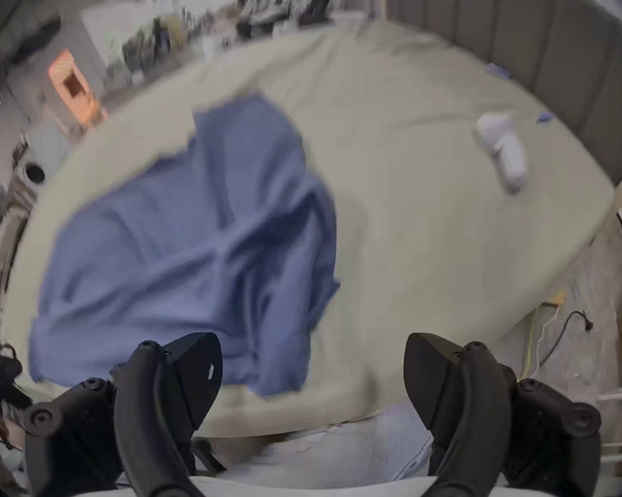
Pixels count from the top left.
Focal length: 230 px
distance camera the spot at 250,343
Use a full sentence. -> Along the camera's viewing axis, the spot at 250,343 is 18.2 cm out.
distance camera the spot at 458,335
Use a full sentence. -> Along the camera's viewing axis, the spot at 458,335 is 16.0 cm out.
distance camera the spot at 152,296
Use a full sentence. -> Along the camera's viewing axis, the spot at 152,296 is 21.9 cm out.
distance camera the spot at 152,208
Use a full sentence. -> Along the camera's viewing axis, the spot at 152,208 is 28.1 cm out.
distance camera the spot at 412,219
Use a full sentence. -> Along the camera's viewing axis, the spot at 412,219 is 21.2 cm out.
